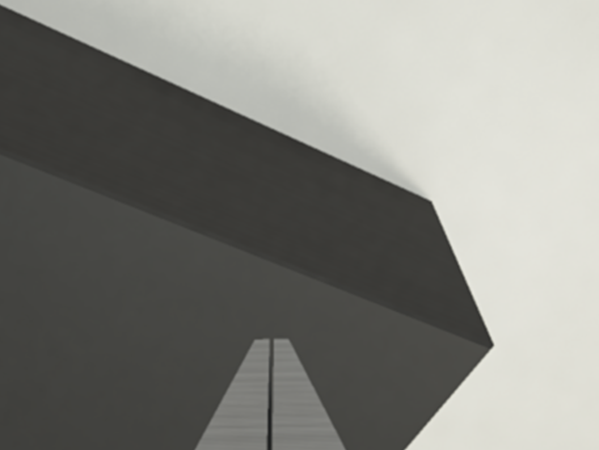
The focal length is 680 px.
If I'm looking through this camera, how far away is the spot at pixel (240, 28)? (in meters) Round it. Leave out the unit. 0.18
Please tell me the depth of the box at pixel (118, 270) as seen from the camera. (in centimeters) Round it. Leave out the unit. 14
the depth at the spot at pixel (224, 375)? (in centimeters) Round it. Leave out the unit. 15
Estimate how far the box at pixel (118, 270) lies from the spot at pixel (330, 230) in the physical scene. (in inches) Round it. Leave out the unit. 2
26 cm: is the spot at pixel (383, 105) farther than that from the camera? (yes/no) no
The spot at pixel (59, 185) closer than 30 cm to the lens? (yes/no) yes
